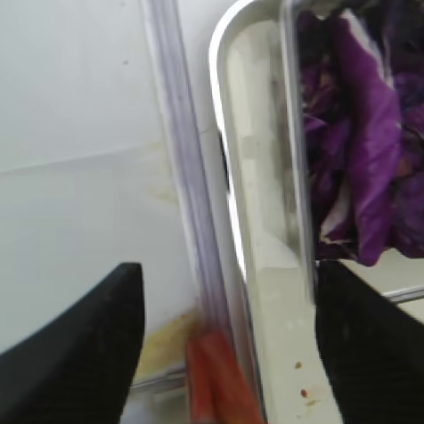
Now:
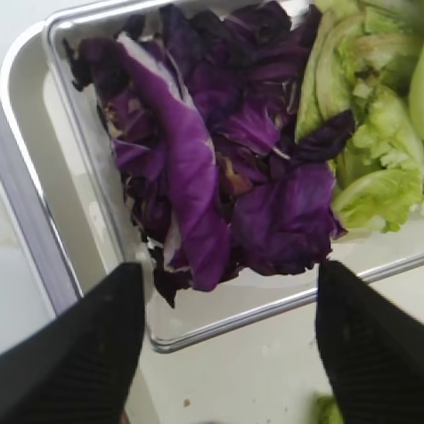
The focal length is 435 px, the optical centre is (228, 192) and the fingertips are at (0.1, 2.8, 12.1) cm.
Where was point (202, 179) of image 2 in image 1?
[386, 159]
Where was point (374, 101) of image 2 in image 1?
out of view
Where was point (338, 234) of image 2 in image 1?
out of view
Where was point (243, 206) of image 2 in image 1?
[404, 189]
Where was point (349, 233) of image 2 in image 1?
out of view
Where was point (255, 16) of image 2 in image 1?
out of view
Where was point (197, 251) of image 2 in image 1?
[367, 227]
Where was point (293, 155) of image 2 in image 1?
out of view
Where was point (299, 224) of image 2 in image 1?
out of view
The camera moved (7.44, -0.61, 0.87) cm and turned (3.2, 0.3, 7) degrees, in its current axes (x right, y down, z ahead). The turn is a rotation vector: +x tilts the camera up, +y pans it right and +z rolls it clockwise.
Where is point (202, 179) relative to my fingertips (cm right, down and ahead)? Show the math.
Match in image 1: (386, 159)
Lens distortion: small
Corrected for the turn = (386, 159) rotated by (-3.2, -0.3, -7) degrees = (379, 165)
Shift in x = 379 - 202 = 177 px
Pixels from centre = 379 - 228 = 151 px
Depth = (focal length × move right - pixels from centre × move ahead) / shift = (435 × 7.44 - 151 × 0.87) / 177 = (3236.4 - 131.37) / 177 = 3105.03 / 177 = 17.5 cm
Right of the camera = (x - centre x) × depth / focal length = (202 - 228) × 17.5 / 435 = -1.0 cm
Down from the camera = (y - centre y) × depth / focal length = (179 - 192) × 17.5 / 435 = -0.5 cm
From the fingertips = (right, down, depth) - fingertips = (-1.0, -0.5, 17.5) - (0.1, 2.8, 12.1) = (-1.1, -3.3, 5.4) cm
Would the fingertips close on that exact spot? no
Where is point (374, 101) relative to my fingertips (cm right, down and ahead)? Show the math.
Match in image 1: out of view, so can't triangulate
Depth by eye ≈ 19.7 cm
Right of the camera = (x - centre x) × depth / focal length = (374 - 228) × 19.7 / 435 = 6.6 cm
Down from the camera = (y - centre y) × depth / focal length = (101 - 192) × 19.7 / 435 = -4.1 cm
From the fingertips = (right, down, depth) - fingertips = (6.6, -4.1, 19.7) - (0.1, 2.8, 12.1) = (6.5, -6.9, 7.6) cm
Would the fingertips close on that exact spot? no
